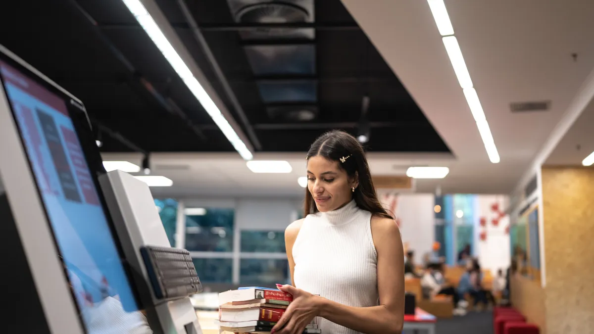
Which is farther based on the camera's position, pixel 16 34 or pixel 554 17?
pixel 16 34

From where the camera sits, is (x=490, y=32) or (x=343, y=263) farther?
(x=490, y=32)

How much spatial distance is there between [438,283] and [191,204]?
22.8ft

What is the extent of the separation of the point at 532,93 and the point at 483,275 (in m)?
14.2

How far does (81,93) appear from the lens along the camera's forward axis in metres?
9.23

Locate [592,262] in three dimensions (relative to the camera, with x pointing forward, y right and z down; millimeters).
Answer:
(8469, 4305, 1398)

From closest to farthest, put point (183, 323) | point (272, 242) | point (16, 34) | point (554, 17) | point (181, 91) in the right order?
1. point (183, 323)
2. point (554, 17)
3. point (16, 34)
4. point (181, 91)
5. point (272, 242)

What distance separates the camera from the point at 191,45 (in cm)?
694

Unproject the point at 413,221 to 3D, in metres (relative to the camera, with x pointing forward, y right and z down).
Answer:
(20.77, 4.14, 1.94)

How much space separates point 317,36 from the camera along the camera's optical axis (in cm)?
681

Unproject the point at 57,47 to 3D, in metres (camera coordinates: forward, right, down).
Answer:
(7.30, -3.01, -1.50)

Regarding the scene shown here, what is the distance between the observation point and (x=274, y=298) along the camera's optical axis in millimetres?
1460

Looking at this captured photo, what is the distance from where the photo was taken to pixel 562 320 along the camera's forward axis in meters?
8.38

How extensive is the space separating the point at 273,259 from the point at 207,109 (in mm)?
10288

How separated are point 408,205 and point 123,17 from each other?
636 inches

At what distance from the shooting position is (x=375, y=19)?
13.8 feet

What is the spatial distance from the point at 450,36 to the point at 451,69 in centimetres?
89

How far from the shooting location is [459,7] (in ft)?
12.7

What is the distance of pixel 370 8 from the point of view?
4.00 m

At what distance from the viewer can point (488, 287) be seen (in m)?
18.0

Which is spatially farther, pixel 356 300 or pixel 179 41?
pixel 179 41

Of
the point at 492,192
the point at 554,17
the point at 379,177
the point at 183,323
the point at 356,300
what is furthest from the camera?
the point at 492,192

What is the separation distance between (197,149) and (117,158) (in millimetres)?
1459
